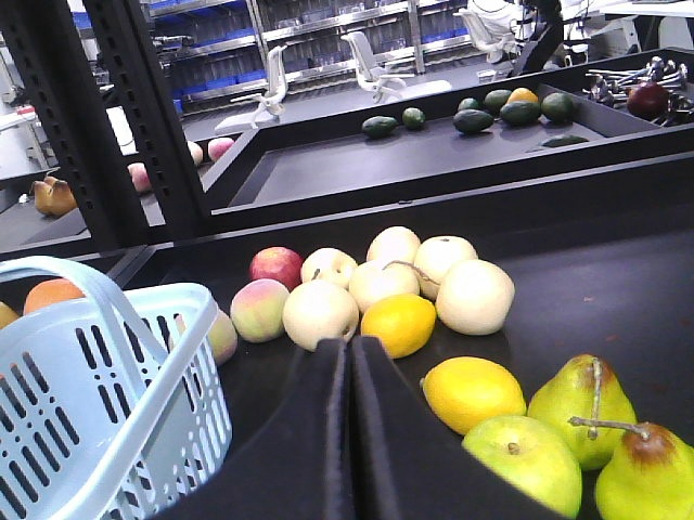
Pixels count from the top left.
Q1. Where along the depth axis is the point at (640,174), counting from the camera? Reply in plain English.
A1. Somewhere near 750 mm.

Q2. how far behind the point at (433,437), depth-wise, is the point at (320,369)? Reply in plain English.
A2. Around 20 mm deeper.

Q3. How distant is the point at (72,366) from the point at (320,369)? Reply in plain English.
A3. 502 mm

Q4. At what distance from the camera does the point at (72,366) appear? Reply in plain English.
A4. About 520 mm.

Q5. Distance of the point at (573,126) from the lens? Reply in plain English.
A5. Around 1225 mm.

Q6. Distance of the point at (425,103) from the lens? Reply in plain English.
A6. It's roughly 1545 mm from the lens.

Q7. What's the range from the camera to the point at (164,272)? Reply in plain English.
A7. Close to 844 mm.

